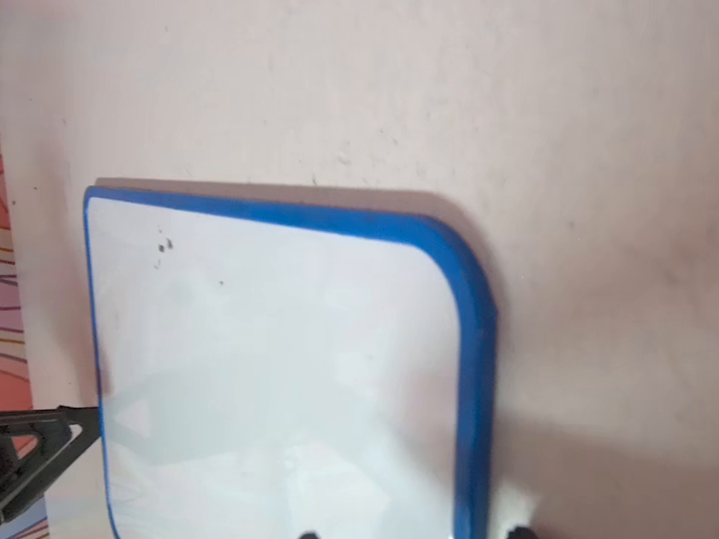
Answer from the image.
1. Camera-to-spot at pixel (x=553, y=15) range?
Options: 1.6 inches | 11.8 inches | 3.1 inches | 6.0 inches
3.1 inches
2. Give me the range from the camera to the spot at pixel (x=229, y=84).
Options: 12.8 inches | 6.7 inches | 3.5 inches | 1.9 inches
6.7 inches
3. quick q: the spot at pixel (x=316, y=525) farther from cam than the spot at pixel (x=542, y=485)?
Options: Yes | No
Yes
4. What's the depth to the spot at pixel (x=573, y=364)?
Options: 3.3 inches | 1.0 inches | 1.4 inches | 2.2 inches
3.3 inches
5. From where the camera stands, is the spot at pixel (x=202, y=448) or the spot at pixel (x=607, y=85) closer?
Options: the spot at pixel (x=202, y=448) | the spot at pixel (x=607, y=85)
the spot at pixel (x=607, y=85)
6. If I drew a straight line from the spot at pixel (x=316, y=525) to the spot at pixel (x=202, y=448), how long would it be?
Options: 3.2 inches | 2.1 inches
3.2 inches
